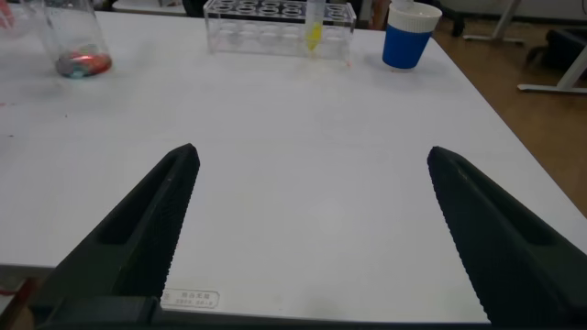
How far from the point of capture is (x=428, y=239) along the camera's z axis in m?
0.259

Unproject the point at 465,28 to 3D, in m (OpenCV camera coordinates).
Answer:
(1.719, -1.377, 2.909)

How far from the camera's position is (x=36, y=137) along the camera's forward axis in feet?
1.074

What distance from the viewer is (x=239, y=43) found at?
1.697ft

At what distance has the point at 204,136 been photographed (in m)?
0.346

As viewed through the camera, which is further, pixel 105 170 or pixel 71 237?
pixel 105 170

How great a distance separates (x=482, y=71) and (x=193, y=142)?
249.4cm

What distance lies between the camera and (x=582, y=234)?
273 mm

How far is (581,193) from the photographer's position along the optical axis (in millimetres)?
1325

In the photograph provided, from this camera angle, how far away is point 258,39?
0.518 meters

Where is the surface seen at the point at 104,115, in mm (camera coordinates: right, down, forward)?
(-230, -64, 363)

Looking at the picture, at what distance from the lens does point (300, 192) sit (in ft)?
0.955

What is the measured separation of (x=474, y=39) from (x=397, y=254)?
10.212 ft

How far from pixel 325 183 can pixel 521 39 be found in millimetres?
3427

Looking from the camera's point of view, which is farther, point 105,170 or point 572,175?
point 572,175

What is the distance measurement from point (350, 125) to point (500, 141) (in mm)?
188

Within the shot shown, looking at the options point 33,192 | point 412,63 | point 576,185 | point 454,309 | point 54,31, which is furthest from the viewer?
point 576,185

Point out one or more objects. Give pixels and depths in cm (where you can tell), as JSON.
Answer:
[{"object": "beaker", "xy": [78, 41]}, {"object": "white table", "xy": [303, 110], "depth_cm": 39.7}]
